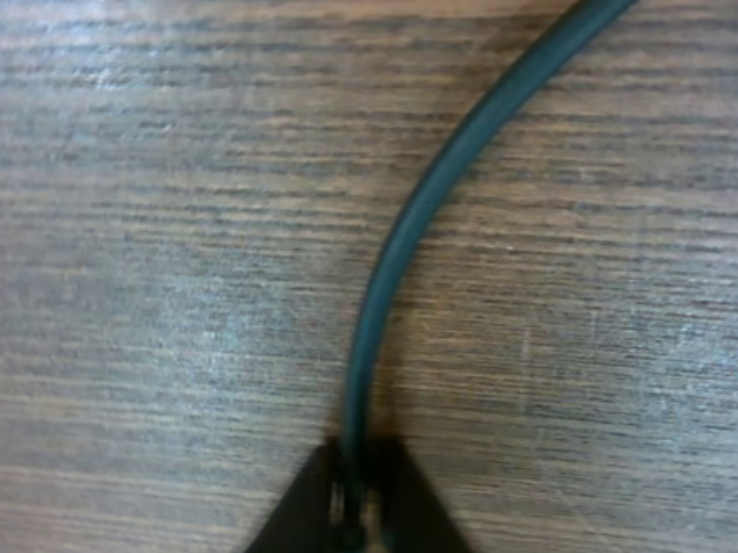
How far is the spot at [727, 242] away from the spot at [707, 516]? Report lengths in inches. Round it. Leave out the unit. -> 2
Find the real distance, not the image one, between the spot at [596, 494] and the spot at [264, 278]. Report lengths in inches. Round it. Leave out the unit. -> 3
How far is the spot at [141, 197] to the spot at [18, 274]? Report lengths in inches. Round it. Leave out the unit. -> 1
